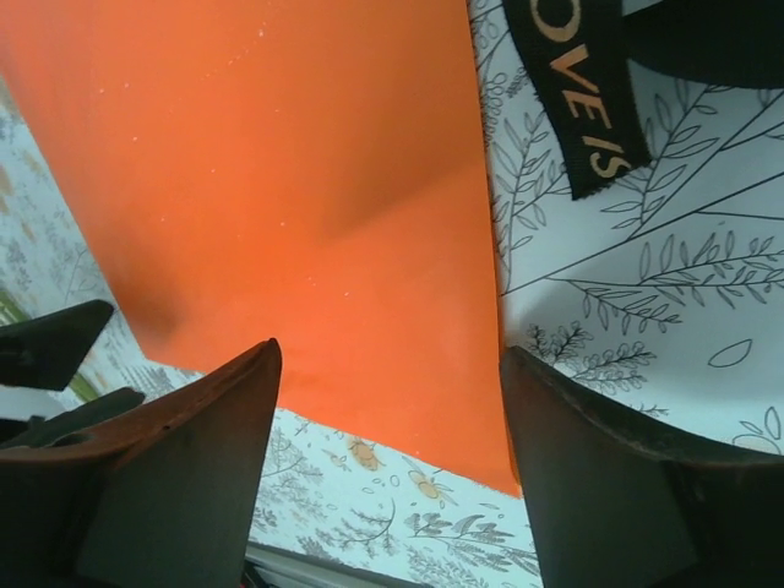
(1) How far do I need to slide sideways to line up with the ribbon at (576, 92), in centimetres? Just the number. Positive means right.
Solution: 4.2
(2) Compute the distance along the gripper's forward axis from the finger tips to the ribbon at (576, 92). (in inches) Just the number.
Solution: 0.8
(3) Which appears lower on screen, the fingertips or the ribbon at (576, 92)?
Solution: the fingertips
